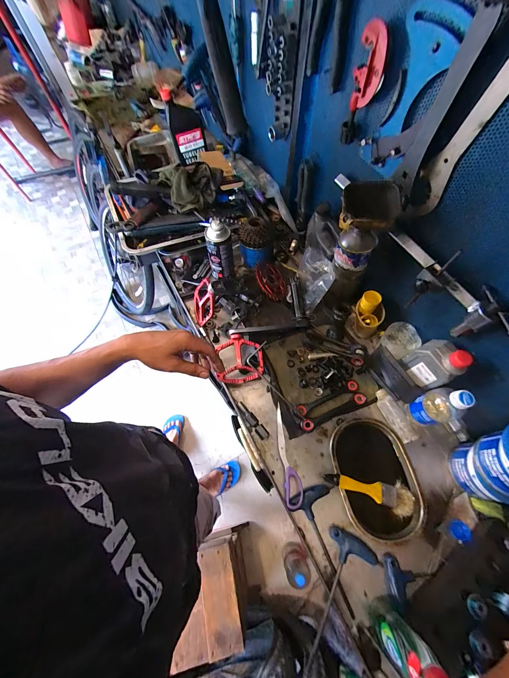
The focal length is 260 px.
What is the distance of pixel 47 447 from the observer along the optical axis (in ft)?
0.761

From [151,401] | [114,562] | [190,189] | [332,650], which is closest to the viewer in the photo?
[114,562]

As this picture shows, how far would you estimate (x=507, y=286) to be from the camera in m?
0.393

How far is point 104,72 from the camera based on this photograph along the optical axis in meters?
1.248

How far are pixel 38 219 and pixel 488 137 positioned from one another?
2.763 meters

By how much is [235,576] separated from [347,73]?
132.8 centimetres

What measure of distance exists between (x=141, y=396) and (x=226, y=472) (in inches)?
29.34

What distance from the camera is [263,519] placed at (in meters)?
1.210

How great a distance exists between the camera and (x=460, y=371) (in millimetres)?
470

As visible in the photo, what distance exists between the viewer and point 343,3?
1.332 ft

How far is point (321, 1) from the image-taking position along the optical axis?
441 millimetres

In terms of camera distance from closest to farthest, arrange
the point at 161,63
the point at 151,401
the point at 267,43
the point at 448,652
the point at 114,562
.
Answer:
the point at 114,562 → the point at 448,652 → the point at 267,43 → the point at 161,63 → the point at 151,401

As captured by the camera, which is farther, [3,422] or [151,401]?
[151,401]

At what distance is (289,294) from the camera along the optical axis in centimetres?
71.9

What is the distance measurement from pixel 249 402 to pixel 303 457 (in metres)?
0.163

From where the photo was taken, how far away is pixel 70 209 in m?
2.118

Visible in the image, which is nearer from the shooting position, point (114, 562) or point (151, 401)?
point (114, 562)

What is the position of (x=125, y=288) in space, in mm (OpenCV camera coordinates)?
(-839, -326, 1704)

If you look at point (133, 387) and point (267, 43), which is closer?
point (267, 43)

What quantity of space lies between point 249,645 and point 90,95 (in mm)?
2357

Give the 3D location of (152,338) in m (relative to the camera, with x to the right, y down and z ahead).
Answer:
(-0.161, 0.000, 0.415)

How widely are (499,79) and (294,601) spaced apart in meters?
1.571

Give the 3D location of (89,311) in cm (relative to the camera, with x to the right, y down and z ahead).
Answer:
(-114.5, -19.0, 182.1)
